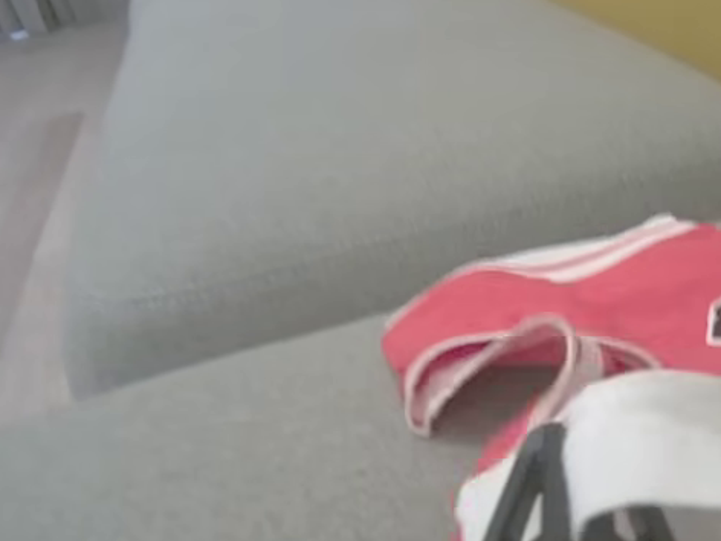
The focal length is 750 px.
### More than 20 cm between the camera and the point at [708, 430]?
no

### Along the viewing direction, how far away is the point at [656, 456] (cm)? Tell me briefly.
The point at [656, 456] is at a depth of 8.1 cm.

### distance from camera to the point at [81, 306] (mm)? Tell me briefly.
In camera coordinates, the point at [81, 306] has a depth of 532 mm.

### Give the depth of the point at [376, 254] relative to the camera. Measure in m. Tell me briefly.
From the viewpoint of this photo, the point at [376, 254] is 0.506 m away.

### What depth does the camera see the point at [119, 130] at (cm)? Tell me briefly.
From the lens, the point at [119, 130] is about 76.1 cm away.

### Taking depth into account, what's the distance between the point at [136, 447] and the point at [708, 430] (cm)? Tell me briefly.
The point at [136, 447] and the point at [708, 430] are 25.2 cm apart.

